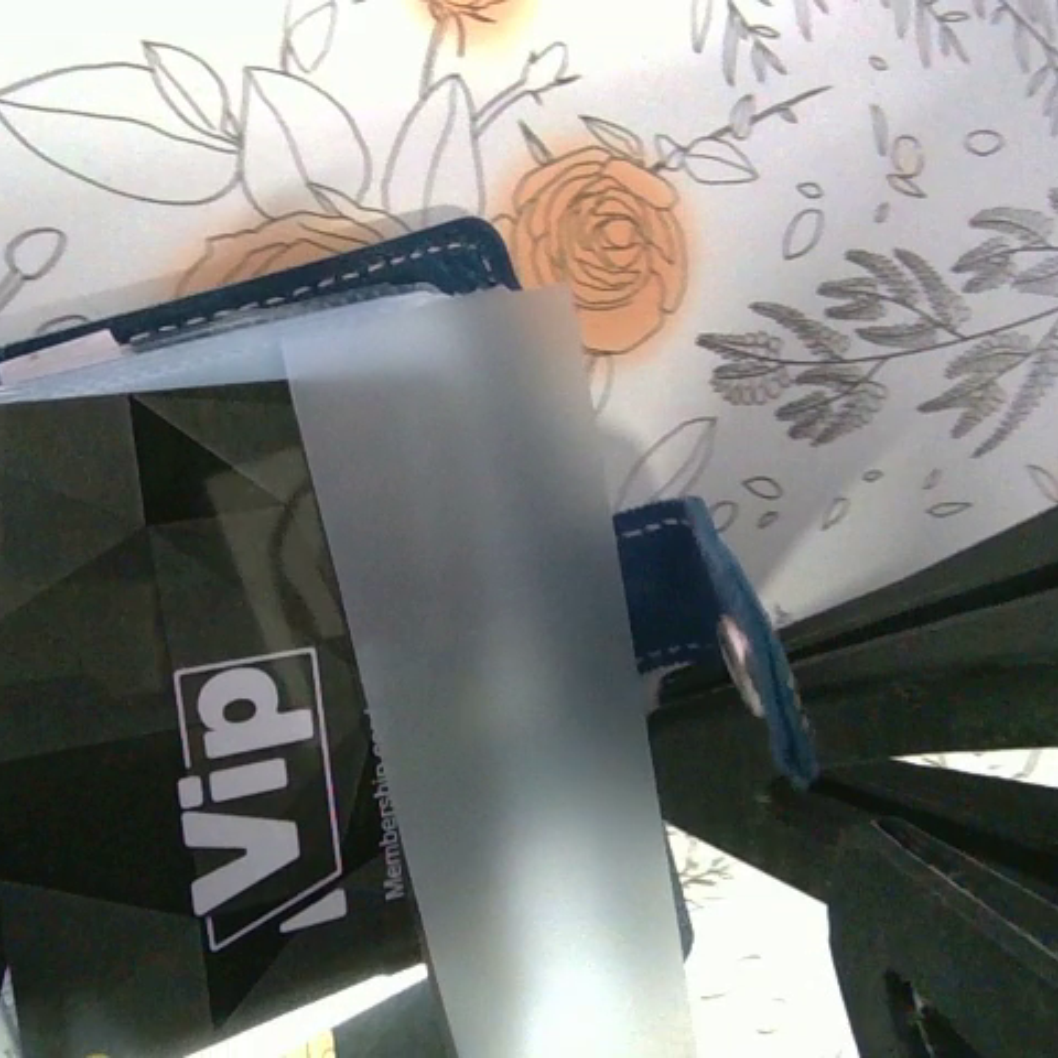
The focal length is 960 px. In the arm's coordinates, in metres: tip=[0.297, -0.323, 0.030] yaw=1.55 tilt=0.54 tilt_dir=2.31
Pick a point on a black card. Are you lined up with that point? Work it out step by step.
Black card: pixel (190, 816)
Where the gripper would land: (396, 844)
Error right in the image ≈ -0.021 m
Error up in the image ≈ 0.006 m
Image right, in the arm's axes = (cos(yaw), sin(yaw)) = (cos(1.55), sin(1.55)) = (0.021, 1.000)
Image up, in the arm's axes = (-sin(yaw), cos(yaw)) = (-1.000, 0.021)
Move = error right × image right + error up × image up = -0.021 × (0.021, 1.000) + 0.006 × (-1.000, 0.021) = (-0.006, -0.021) m
Goal = tip + move = (0.297, -0.323) + (-0.006, -0.021) = (0.291, -0.344) m
Distance to move = √((-0.006)² + (-0.021)²) = 0.022 m
Lined up (within 0.02 m)? 0.022 ≥ 0.02, so no
